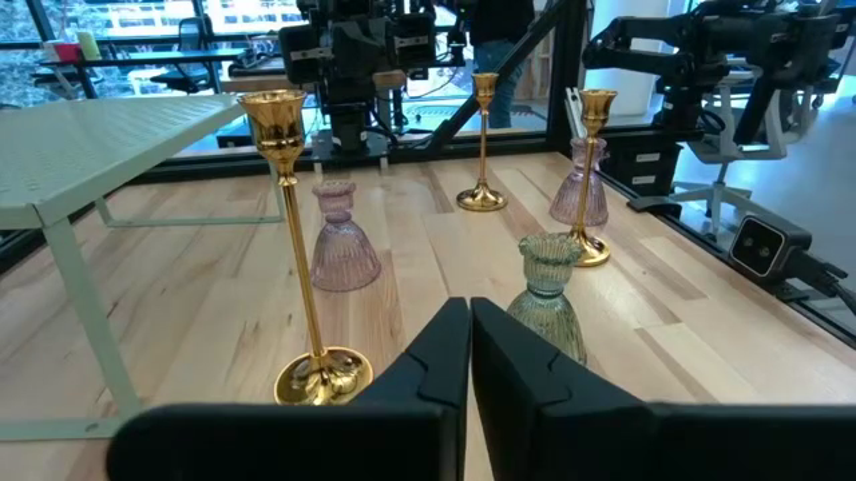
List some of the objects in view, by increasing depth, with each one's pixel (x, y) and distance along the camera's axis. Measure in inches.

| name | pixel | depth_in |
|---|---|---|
| green glass vase | [550, 259] | 10.5 |
| gold candlestick holder | [324, 376] | 11.3 |
| gold candlestick holder | [597, 103] | 15.0 |
| black camera | [761, 250] | 15.1 |
| pink glass vase | [345, 258] | 16.0 |
| pink glass vase | [563, 207] | 20.6 |
| gold candlestick holder | [479, 198] | 22.5 |
| black drawer unit | [645, 170] | 32.0 |
| red cup | [70, 52] | 140.6 |
| black office chair | [43, 78] | 144.4 |
| black office chair | [186, 78] | 147.4 |

